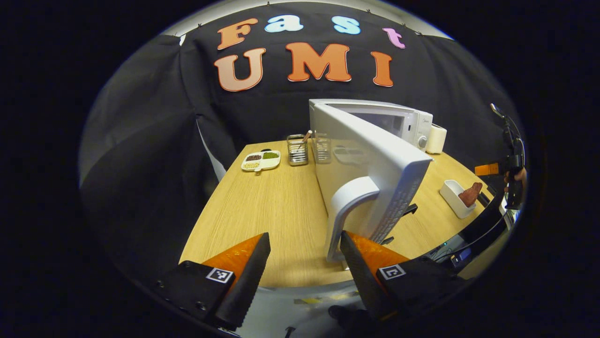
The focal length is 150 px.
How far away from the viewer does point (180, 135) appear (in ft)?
2.023

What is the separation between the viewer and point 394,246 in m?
0.235

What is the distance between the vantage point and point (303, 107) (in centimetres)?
81.2

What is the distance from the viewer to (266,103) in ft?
2.581

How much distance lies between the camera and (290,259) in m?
0.250

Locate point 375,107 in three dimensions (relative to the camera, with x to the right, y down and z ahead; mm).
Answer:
(229, -217, 373)

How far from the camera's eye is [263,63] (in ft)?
2.021

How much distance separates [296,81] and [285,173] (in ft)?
1.995

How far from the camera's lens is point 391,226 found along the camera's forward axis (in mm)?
114

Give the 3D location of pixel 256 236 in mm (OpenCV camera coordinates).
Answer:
(-42, 72, 127)

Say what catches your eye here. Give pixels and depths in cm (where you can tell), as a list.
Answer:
- curved handle (349, 206): 10.7 cm
- tray (454, 197)

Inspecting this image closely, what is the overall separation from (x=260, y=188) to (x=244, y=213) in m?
0.125

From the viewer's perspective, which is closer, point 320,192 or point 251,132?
point 320,192

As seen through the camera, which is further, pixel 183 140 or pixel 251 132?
pixel 251 132

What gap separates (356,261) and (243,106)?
95.4cm

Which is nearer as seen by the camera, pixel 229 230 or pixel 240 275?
pixel 240 275

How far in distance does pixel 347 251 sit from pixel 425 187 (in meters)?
0.482

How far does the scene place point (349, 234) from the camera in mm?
128
